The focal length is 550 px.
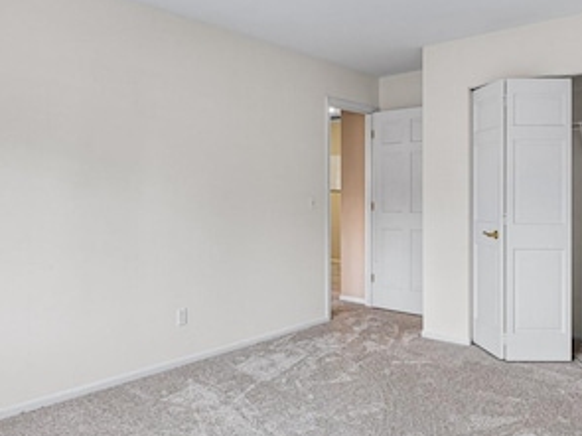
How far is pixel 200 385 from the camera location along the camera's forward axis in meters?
3.60

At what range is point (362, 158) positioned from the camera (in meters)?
6.07

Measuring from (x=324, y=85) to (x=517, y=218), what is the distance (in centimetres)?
217

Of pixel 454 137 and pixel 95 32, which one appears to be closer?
pixel 95 32

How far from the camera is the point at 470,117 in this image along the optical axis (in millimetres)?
4412

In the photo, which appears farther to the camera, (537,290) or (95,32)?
(537,290)

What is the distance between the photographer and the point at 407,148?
18.2 ft

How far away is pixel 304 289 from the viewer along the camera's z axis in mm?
5052

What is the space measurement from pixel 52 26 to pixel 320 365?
112 inches

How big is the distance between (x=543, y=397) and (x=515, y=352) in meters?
0.74

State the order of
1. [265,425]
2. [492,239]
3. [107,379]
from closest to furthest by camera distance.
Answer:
[265,425] < [107,379] < [492,239]

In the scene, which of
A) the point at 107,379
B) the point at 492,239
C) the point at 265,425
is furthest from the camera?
the point at 492,239

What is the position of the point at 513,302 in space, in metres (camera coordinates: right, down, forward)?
(1.67, 0.62, 4.11)

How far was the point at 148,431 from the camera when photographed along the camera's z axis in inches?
116

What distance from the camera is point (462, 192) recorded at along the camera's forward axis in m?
4.47

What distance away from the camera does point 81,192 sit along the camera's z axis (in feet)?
11.1

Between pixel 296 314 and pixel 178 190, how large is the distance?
172 centimetres

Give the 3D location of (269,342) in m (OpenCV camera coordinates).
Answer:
(-0.18, 1.02, 4.60)

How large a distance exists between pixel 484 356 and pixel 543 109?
1901mm

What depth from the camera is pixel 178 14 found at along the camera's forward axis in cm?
385

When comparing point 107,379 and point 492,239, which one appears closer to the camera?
point 107,379

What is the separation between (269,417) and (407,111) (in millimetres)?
3494

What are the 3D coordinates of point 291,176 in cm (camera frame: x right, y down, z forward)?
(0, -38, 487)
